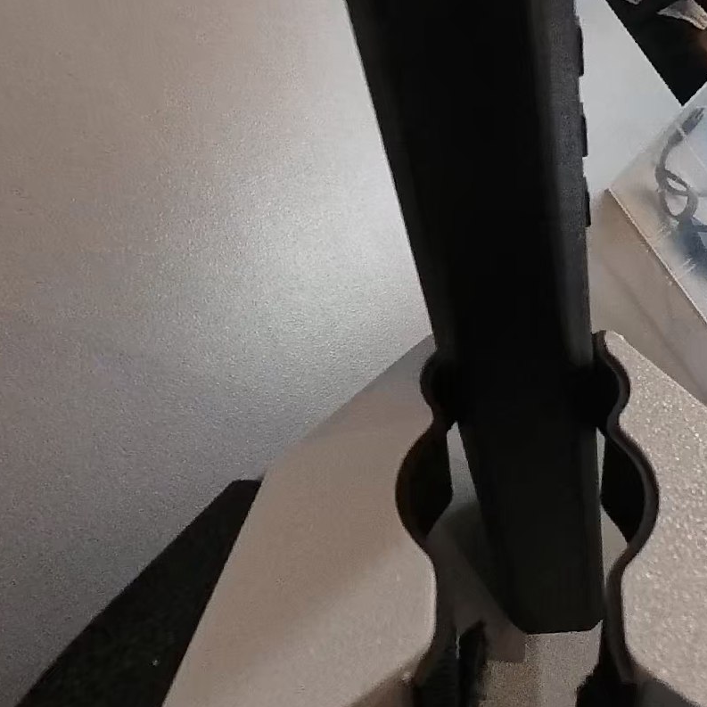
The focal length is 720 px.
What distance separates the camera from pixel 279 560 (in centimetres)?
8.5

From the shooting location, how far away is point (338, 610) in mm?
77

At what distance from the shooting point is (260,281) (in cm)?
19.2

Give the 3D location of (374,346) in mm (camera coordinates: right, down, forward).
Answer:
(8, -1, 202)

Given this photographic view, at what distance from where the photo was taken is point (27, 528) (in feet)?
0.421

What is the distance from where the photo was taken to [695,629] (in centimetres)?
6.6

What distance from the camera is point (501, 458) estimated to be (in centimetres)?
11.9

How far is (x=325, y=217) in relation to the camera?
223 millimetres

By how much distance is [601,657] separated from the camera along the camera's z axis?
175mm

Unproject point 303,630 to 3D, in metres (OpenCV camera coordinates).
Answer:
(-0.004, 0.029, 0.075)

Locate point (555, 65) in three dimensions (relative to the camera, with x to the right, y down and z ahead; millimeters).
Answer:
(22, -31, 78)

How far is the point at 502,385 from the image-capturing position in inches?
4.27
